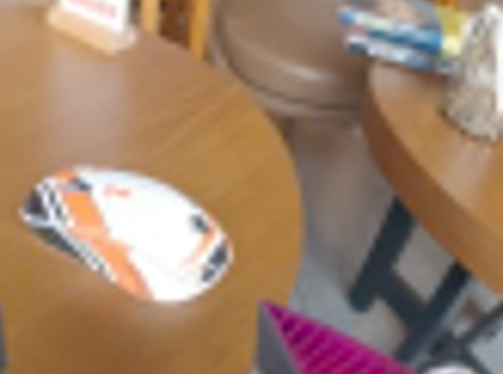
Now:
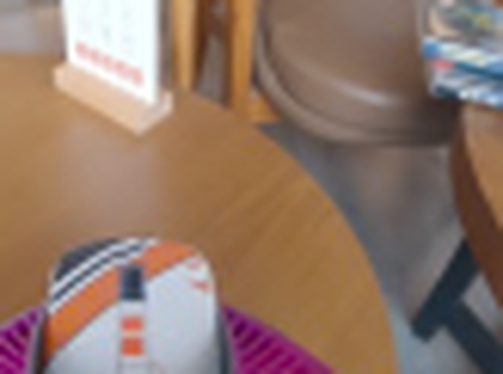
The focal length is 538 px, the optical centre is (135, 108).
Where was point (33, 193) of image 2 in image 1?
[27, 81]
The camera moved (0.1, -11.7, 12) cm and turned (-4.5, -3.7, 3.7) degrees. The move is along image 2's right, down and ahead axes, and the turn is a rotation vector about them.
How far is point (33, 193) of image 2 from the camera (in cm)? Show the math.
Match in image 1: (27, 81)
Lens distortion: small
With the camera's turn undone = (27, 81) rotated by (4.5, 3.7, -3.7) degrees = (59, 45)
Parallax in y = 45 - 193 = -148 px
Pixels from centre = 45 - 108 = -63 px
Depth = (focal length · move down - pixels from centre · move ahead) / parallax = (538 · (-11.7) - (-63) · 12) / (-148) = (-6294.6 - (-756)) / (-148) = -5538.6 / (-148) = 37.4 cm
